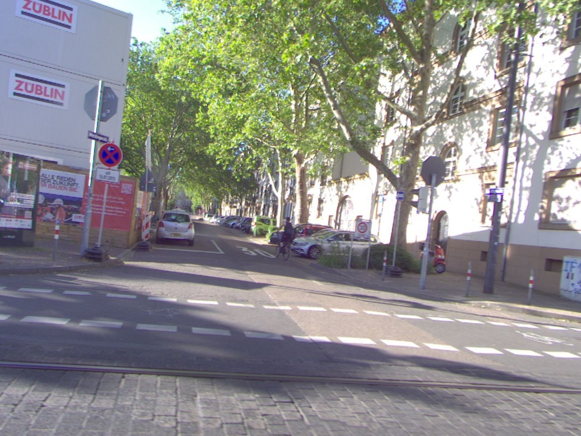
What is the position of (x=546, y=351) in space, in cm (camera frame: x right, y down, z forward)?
(411, 208, 720)

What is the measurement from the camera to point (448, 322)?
8651 mm

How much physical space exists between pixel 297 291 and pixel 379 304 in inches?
72.6

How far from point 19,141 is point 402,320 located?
1464 centimetres

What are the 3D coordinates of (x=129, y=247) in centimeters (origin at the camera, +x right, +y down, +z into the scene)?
(-594, 107, 1569)

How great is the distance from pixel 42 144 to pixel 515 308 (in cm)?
1641

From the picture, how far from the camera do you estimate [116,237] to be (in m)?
15.2

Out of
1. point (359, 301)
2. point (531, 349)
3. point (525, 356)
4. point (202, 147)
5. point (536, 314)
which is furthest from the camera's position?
point (202, 147)

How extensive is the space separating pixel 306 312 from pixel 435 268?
10842mm

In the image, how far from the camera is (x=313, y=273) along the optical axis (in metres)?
14.8

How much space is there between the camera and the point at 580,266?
14224 millimetres

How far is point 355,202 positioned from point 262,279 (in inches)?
903

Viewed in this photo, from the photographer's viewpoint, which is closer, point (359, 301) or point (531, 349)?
point (531, 349)

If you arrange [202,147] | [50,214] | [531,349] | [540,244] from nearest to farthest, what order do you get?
[531,349], [50,214], [540,244], [202,147]

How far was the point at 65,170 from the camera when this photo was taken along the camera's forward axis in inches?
579

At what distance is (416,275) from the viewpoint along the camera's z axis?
640 inches

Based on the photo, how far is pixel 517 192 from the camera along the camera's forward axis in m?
17.7

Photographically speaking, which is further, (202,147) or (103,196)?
(202,147)

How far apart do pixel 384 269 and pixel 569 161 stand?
7177 millimetres

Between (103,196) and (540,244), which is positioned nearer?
(103,196)

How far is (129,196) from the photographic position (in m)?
15.4

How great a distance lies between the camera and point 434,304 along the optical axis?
11.1 meters

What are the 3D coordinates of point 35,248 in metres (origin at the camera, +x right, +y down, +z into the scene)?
(-6.87, 0.79, 11.27)
